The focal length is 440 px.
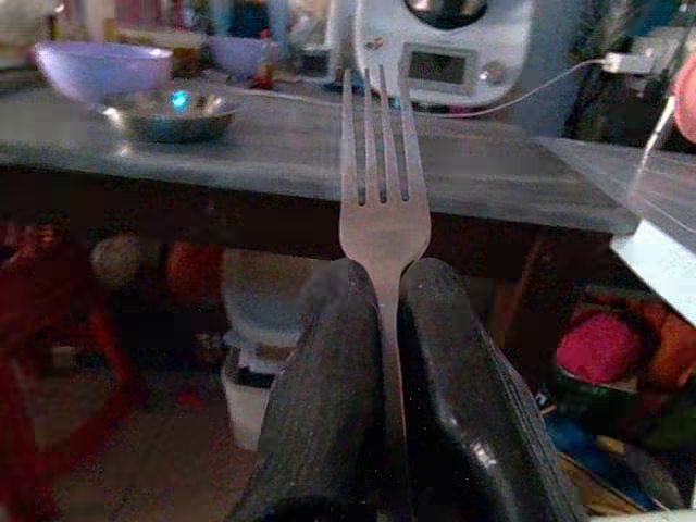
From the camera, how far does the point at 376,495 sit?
65mm

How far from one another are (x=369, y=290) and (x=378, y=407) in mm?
23

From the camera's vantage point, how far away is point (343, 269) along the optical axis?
83 mm

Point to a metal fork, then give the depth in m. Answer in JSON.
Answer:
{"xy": [385, 233], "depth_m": 0.106}

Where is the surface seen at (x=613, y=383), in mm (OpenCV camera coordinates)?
(489, 238, 815)

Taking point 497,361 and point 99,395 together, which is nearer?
point 497,361

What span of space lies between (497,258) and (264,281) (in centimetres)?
59.9

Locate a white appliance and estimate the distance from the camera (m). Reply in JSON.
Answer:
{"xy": [440, 49], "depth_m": 0.702}

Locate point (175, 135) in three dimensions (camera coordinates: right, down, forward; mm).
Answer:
(-165, -113, 416)

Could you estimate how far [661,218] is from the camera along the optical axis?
1.265ft

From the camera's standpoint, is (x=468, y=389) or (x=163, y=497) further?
(x=163, y=497)

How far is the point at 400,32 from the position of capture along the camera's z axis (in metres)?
0.705

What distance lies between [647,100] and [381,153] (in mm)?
756

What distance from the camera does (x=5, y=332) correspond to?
60.2 centimetres

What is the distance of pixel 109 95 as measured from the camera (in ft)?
1.496

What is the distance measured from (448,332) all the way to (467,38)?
74.6 centimetres

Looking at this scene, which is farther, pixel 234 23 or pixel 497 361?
pixel 234 23

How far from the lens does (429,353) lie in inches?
2.62

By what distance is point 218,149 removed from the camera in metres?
0.420
